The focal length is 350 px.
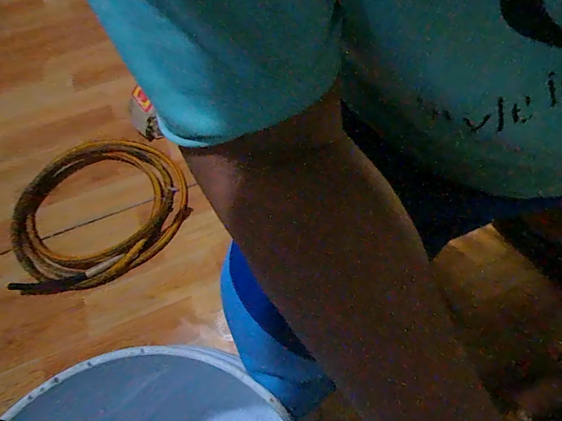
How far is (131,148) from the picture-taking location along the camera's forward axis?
74.5 centimetres

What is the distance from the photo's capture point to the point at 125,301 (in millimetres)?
640

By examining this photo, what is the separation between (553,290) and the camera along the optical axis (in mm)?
556

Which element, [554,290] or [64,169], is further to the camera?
[64,169]

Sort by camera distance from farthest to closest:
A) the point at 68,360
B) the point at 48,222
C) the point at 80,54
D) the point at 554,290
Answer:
the point at 80,54 → the point at 48,222 → the point at 68,360 → the point at 554,290

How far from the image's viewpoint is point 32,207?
0.721 m

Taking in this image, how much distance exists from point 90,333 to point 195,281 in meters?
0.195

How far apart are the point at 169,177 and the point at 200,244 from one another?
0.159 meters

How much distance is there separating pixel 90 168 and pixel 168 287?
0.989ft

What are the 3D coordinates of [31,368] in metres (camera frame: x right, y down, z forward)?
(-0.413, 0.263, 0.606)

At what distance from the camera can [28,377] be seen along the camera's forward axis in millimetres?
602

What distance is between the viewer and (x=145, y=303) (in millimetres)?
638

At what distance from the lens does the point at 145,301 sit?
0.640 meters

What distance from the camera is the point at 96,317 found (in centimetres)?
63.3

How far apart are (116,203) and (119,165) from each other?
0.263 ft

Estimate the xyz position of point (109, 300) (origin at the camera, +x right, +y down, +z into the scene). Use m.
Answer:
(-0.303, 0.161, 0.641)

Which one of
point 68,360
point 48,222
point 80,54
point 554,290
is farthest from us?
point 80,54

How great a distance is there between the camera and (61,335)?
62.3 cm

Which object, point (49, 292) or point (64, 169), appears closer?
point (49, 292)

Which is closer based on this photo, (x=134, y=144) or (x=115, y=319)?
(x=115, y=319)

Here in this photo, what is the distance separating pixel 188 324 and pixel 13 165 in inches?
22.36

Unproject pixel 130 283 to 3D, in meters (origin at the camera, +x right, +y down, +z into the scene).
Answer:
(-0.269, 0.133, 0.651)

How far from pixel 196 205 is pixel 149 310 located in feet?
0.702
